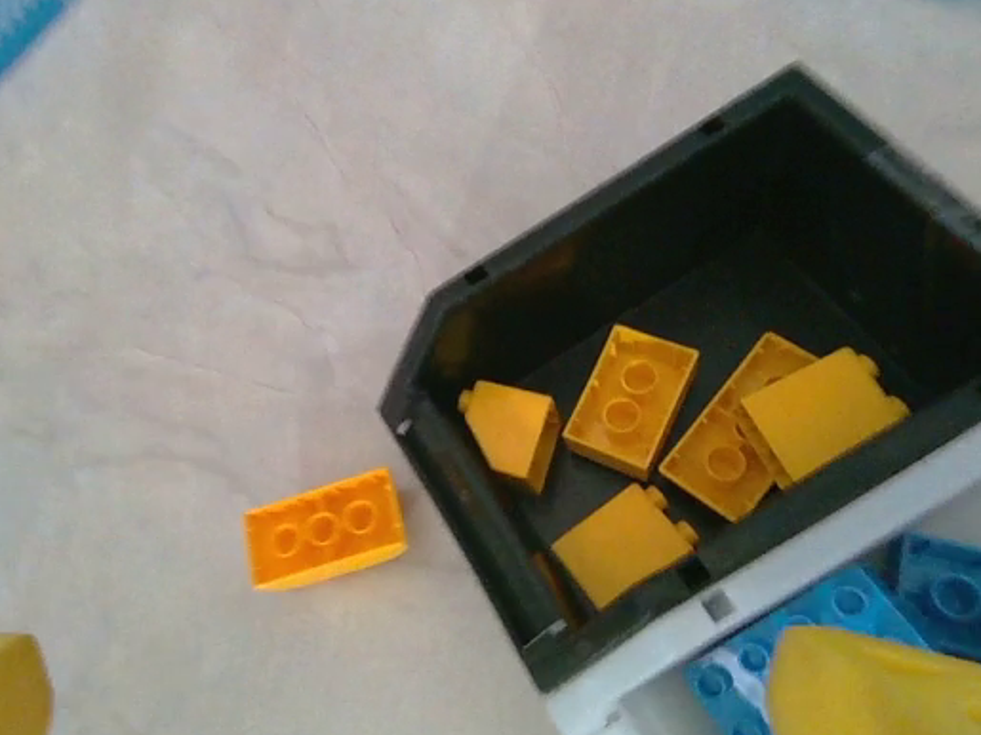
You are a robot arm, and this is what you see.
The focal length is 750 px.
Q1. How should I move — left/right, up/down — so the gripper aims at the white container at pixel (597, 713), in m? Roughly is fine.
A1. 0.06 to the right, 0.11 down

Q2. Going 0.3 m along the direction the fingers point: short of the black container at pixel (473, 532) still?
A2. No.

Q3. How far must I push the gripper forward so the fingertips line up with the white container at pixel (597, 713), in m? Roughly is fine. Just the number.
A3. 0.08

Q4. Is the black container at pixel (473, 532) leftward or rightward of the gripper?
A4. right

